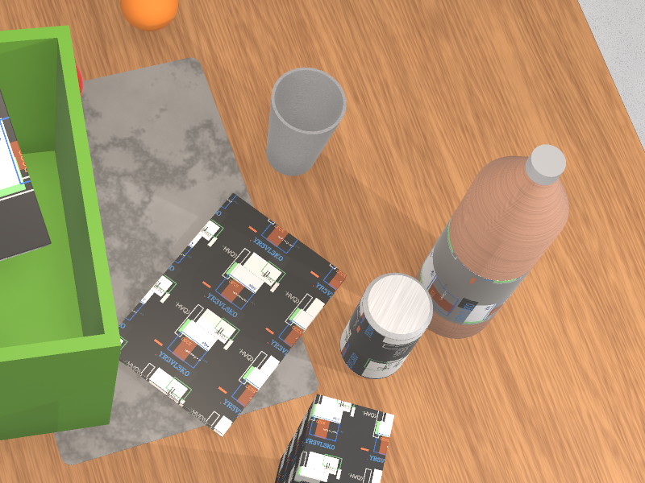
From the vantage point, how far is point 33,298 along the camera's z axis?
4.653 ft

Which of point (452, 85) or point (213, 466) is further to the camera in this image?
point (452, 85)

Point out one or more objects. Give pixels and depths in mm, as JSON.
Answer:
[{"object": "can", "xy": [385, 325], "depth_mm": 1341}, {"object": "cup", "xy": [303, 110], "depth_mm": 1504}]

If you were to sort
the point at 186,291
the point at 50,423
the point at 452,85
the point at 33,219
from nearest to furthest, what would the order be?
the point at 33,219 < the point at 50,423 < the point at 186,291 < the point at 452,85

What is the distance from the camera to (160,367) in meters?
1.41

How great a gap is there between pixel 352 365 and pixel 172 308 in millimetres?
182

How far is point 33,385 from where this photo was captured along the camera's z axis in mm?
1233

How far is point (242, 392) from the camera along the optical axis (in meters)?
1.41

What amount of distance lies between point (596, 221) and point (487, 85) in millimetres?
190

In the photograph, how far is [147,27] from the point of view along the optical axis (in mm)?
1534

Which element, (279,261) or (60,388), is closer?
(60,388)

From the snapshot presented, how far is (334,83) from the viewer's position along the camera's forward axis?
1.45 metres

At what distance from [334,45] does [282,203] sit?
20.0 cm

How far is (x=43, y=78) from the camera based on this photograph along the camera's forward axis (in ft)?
4.42

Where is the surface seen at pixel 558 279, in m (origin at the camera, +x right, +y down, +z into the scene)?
(0.243, 0.040, 1.529)

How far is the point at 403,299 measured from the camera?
1.35 m

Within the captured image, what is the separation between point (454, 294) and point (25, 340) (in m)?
0.41

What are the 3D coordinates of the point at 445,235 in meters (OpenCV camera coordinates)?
(0.113, -0.006, 1.367)
